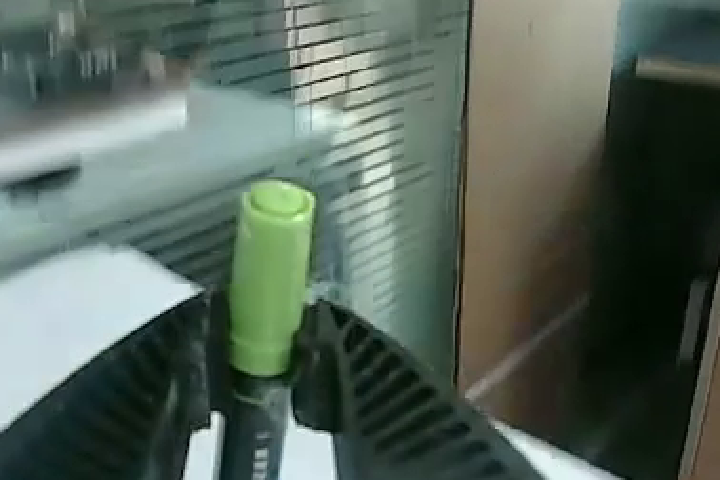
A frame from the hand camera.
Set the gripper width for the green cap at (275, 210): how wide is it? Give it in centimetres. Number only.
1.1
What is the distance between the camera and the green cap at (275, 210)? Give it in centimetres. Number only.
12.5
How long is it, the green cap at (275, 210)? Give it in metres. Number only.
0.031
